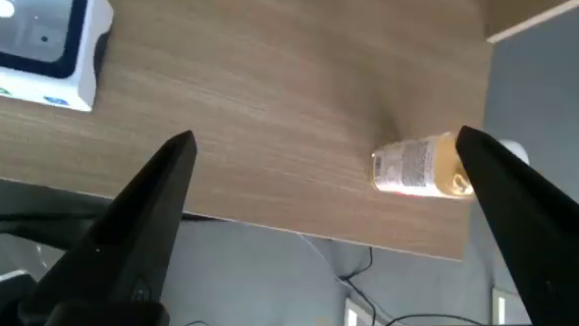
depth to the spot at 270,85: 15.8 in
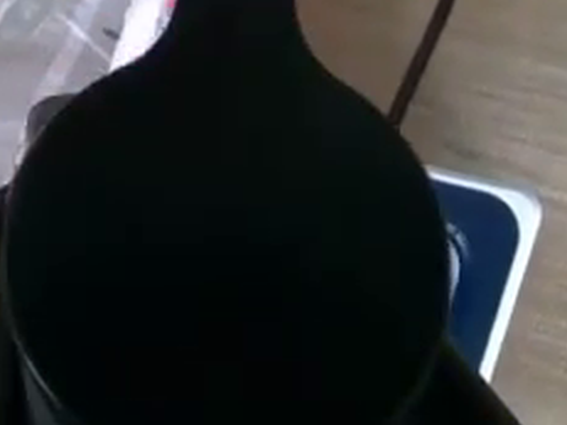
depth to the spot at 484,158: 11.2 in
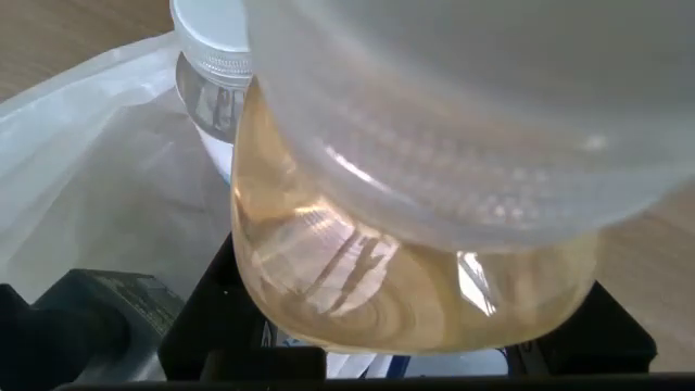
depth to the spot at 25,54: 9.2 in
